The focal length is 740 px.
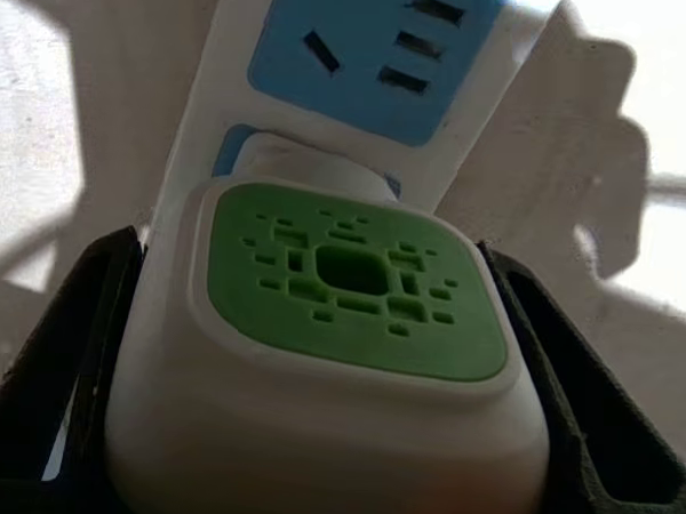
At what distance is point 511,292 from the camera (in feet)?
0.348

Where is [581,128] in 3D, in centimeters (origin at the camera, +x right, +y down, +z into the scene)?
(4.9, -2.7, 16.6)

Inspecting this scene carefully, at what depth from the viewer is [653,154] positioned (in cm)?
16.7

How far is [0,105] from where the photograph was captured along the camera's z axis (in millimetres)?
167

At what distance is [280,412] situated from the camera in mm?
72

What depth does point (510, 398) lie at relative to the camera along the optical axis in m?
0.082

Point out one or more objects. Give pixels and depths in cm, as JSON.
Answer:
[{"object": "free socket", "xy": [381, 15], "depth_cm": 12.3}, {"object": "power strip", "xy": [239, 48], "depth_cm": 12.7}]

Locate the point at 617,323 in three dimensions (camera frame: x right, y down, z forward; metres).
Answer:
(0.068, 0.017, 0.197)

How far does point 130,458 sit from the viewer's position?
74mm

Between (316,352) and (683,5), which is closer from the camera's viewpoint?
(316,352)

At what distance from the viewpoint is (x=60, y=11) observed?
15.3 cm

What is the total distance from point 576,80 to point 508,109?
1.4 centimetres

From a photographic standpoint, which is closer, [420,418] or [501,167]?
[420,418]

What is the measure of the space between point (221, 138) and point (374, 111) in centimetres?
2.8

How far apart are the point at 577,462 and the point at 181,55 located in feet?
0.388

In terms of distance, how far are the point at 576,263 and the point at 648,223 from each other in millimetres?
18

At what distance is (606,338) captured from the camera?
200 mm

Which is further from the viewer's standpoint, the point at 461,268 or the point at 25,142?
the point at 25,142
